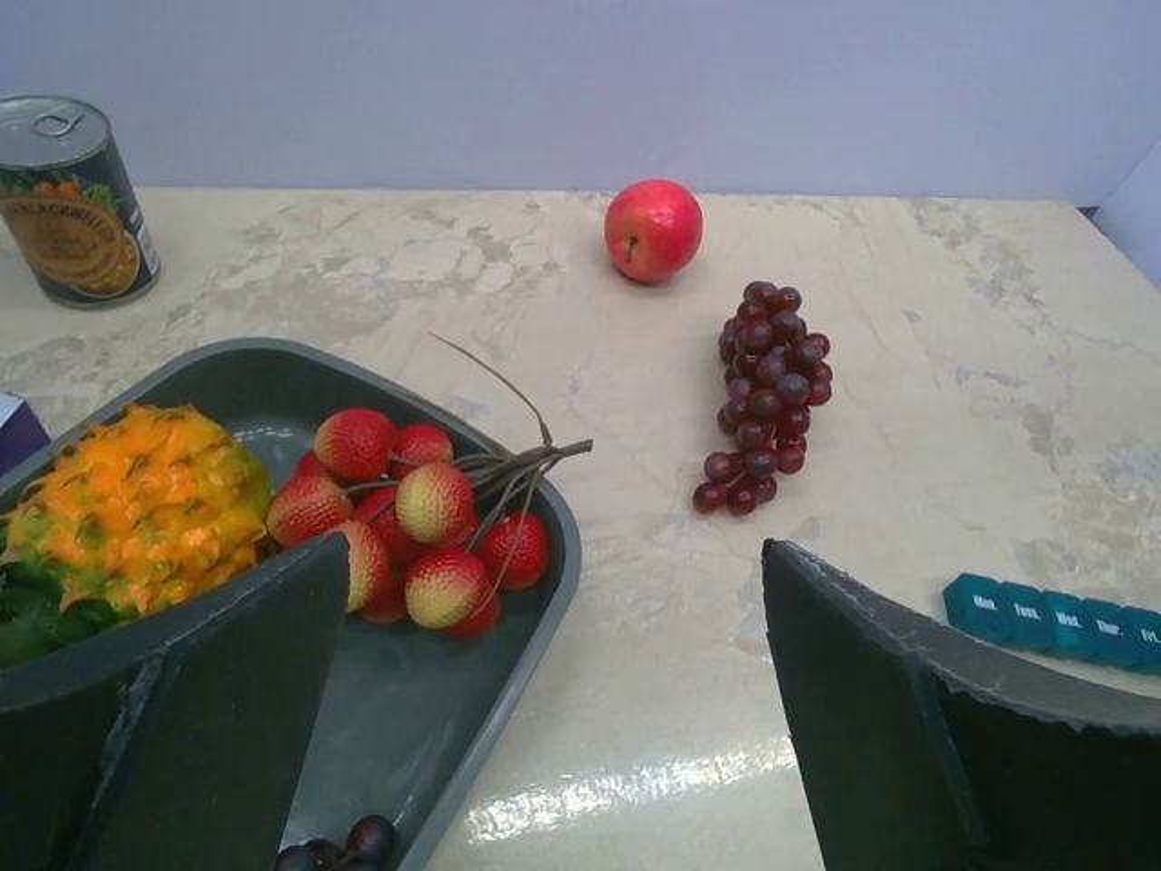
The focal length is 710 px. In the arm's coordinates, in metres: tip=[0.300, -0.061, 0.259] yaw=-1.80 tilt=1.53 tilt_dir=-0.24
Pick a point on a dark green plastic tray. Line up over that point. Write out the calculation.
Dark green plastic tray: at (418, 706)
Where the gripper would land: (490, 813)
Offset right in the image ≈ -0.041 m
Offset up in the image ≈ 0.047 m
Image right, in the arm's axes = (cos(yaw), sin(yaw)) = (cos(-1.80), sin(-1.80)) = (-0.227, -0.974)
Image up, in the arm's axes = (-sin(yaw), cos(yaw)) = (0.974, -0.227)
Move = offset right × image right + offset up × image up = -0.041 × (-0.227, -0.974) + 0.047 × (0.974, -0.227) = (0.055, 0.029) m
Goal = tip + move = (0.300, -0.061) + (0.055, 0.029) = (0.355, -0.032) m
Distance to move = √(0.055² + 0.029²) = 0.062 m
Lined up before moving (within 0.02 m)? 0.062 ≥ 0.02, so no
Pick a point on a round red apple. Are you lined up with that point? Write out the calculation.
Round red apple: at (655, 216)
Where the gripper would land: (490, 813)
Offset right in the image ≈ 0.089 m
Offset up in the image ≈ 0.397 m
Image right, in the arm's axes = (cos(yaw), sin(yaw)) = (cos(-1.80), sin(-1.80)) = (-0.227, -0.974)
Image up, in the arm's axes = (-sin(yaw), cos(yaw)) = (0.974, -0.227)
Move = offset right × image right + offset up × image up = 0.089 × (-0.227, -0.974) + 0.397 × (0.974, -0.227) = (0.366, -0.177) m
Goal = tip + move = (0.300, -0.061) + (0.366, -0.177) = (0.666, -0.238) m
Distance to move = √(0.366² + (-0.177)²) = 0.407 m
Lined up (within 0.02 m)? 0.407 ≥ 0.02, so no
